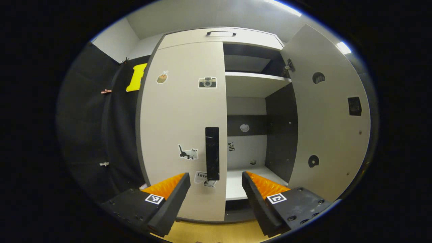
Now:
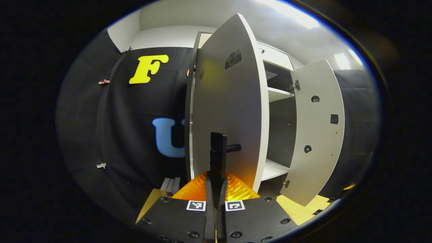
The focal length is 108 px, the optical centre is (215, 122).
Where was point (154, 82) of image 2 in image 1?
hidden
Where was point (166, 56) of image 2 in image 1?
hidden
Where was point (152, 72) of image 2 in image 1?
hidden
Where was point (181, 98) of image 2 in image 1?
hidden
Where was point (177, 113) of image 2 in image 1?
hidden
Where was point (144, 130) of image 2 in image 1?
hidden
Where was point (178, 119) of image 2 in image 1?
hidden
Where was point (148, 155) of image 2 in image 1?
hidden
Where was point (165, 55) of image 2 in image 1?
hidden
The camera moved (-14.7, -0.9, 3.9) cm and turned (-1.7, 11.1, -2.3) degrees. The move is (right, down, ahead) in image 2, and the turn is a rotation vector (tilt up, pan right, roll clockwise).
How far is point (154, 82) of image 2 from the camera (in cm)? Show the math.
Same point in image 1: hidden, so can't triangulate
Depth by eye ≈ 50.2 cm
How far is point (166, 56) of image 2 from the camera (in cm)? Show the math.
Same point in image 1: hidden, so can't triangulate
Depth by eye ≈ 50.5 cm
